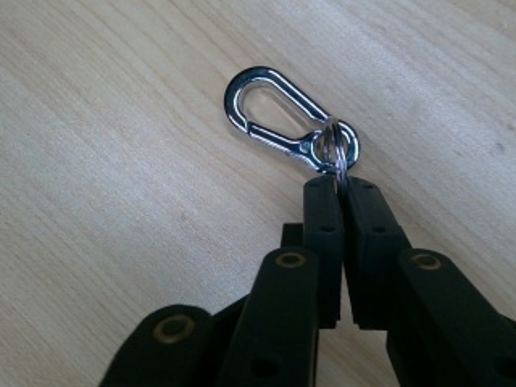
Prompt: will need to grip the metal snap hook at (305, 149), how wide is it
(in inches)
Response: Close to 0.8 in.

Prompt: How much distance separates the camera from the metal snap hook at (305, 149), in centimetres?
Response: The depth is 10.8 cm.

